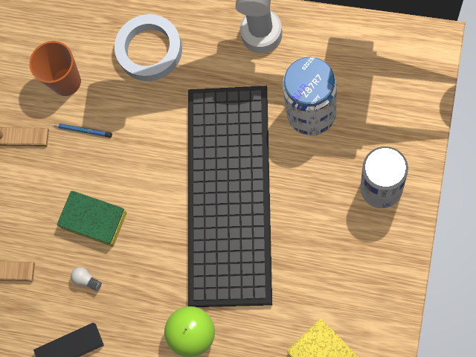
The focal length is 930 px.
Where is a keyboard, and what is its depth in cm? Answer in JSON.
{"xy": [229, 198], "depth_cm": 147.5}
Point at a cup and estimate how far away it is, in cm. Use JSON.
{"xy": [55, 67], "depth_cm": 156.3}
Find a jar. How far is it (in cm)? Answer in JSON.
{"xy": [310, 96], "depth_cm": 136.9}
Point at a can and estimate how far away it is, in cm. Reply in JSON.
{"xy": [383, 177], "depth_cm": 135.1}
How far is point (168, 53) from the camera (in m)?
1.544
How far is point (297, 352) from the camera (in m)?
1.384
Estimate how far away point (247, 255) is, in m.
1.447
